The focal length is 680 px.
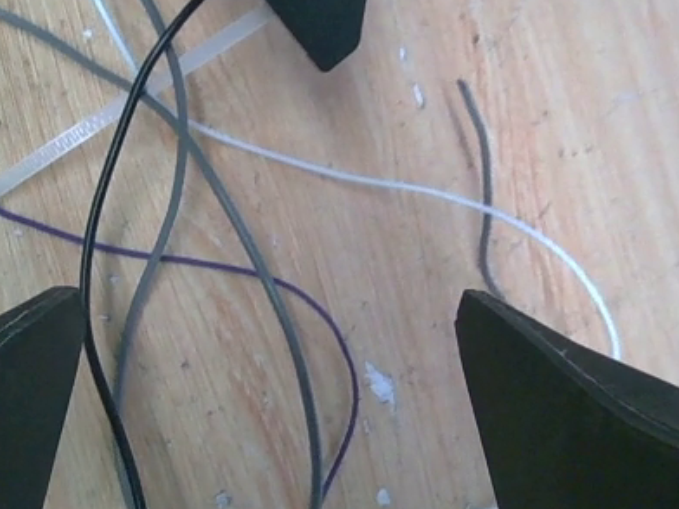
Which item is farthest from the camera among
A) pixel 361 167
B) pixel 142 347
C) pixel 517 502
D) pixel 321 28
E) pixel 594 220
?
pixel 594 220

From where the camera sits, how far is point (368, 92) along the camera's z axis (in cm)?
24.2

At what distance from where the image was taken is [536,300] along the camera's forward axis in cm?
26.7

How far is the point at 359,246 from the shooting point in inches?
9.09

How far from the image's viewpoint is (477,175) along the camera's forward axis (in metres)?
0.261

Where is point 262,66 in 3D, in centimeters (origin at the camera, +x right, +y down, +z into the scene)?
(-2.6, -6.2, 22.2)

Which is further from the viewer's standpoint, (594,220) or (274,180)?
(594,220)

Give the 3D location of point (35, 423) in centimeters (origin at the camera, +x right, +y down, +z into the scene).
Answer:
(-5.4, 3.0, 11.8)

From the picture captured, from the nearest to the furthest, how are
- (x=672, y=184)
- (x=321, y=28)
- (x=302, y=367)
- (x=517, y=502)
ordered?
(x=517, y=502)
(x=321, y=28)
(x=302, y=367)
(x=672, y=184)

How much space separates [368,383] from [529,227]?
0.095m

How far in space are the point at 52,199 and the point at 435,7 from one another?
164 millimetres

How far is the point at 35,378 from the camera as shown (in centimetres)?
11.7

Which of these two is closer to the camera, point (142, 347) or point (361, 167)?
point (142, 347)

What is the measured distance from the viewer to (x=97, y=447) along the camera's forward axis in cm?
18.0

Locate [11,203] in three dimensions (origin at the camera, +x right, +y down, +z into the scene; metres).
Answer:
(-0.089, -0.014, 0.177)

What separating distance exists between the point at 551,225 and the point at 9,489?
0.224 m

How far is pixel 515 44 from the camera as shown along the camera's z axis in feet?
0.925

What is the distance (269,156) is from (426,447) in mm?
110

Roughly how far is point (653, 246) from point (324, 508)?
0.188 metres

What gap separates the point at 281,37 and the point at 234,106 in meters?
0.032

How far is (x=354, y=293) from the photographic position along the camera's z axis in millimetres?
227

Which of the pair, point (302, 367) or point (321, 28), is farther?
point (302, 367)

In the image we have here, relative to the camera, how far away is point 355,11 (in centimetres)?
17.0
